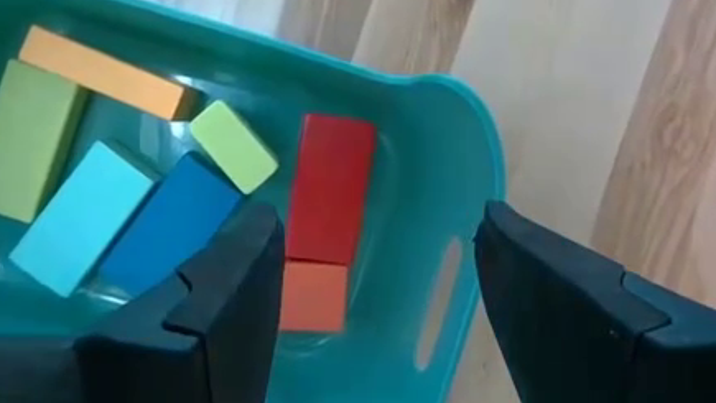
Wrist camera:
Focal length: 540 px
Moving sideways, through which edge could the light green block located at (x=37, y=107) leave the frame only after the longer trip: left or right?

right

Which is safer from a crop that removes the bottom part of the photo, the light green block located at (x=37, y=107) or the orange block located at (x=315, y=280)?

the light green block

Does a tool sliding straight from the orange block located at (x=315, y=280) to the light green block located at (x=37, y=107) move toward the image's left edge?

yes

